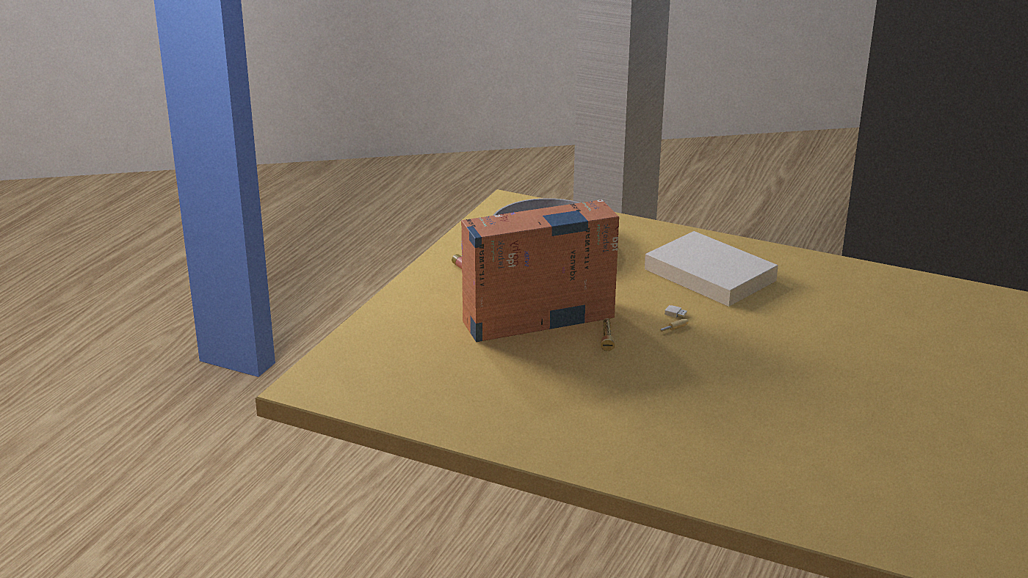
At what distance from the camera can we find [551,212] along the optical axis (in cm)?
176.1

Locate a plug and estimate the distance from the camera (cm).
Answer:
(675, 325), 179.2 cm

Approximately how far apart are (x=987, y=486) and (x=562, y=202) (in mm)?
820

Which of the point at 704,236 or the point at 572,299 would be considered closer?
the point at 572,299

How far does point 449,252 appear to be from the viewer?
2.00 meters

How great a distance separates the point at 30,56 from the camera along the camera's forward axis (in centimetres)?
426.3

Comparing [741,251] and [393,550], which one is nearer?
[741,251]

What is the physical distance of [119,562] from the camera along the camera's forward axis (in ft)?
8.95

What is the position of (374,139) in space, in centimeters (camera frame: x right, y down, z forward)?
(-48.3, -51.9, 460.1)

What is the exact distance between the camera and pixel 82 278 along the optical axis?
382.6 centimetres

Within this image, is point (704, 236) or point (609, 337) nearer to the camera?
point (609, 337)

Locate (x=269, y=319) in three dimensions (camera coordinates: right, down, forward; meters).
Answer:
(-0.618, 0.077, 3.343)

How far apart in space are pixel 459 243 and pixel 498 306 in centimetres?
29.8

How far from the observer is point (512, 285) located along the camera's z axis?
5.718ft

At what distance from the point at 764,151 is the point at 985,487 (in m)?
3.30

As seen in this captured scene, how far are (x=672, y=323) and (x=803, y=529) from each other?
436mm

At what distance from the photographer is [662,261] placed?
6.295ft

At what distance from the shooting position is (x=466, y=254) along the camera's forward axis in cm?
174.0
